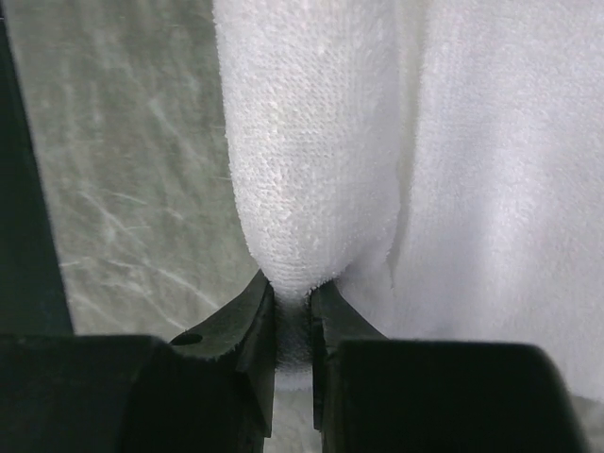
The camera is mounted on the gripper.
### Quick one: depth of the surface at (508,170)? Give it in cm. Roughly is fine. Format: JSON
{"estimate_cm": 13}

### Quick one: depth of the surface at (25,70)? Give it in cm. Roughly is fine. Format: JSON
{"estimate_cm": 20}

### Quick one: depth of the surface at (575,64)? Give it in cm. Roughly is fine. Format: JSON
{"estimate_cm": 11}

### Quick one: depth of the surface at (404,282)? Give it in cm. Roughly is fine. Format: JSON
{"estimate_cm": 15}

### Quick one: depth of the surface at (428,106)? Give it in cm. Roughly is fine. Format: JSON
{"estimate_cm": 13}

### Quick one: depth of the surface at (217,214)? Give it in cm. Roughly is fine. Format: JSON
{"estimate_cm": 18}

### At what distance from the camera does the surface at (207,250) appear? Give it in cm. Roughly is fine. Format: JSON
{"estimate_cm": 19}

